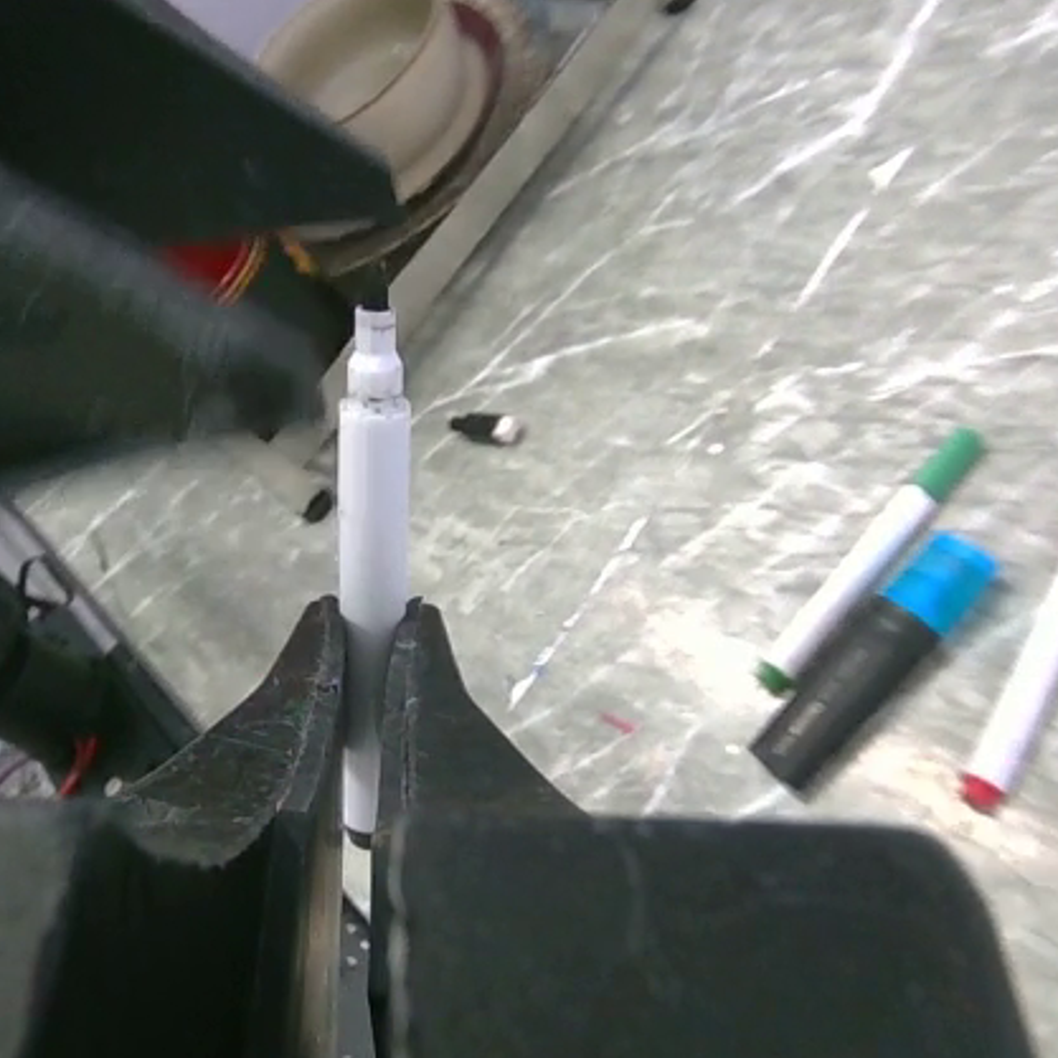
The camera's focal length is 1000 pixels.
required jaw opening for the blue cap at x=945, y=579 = 0.032 metres
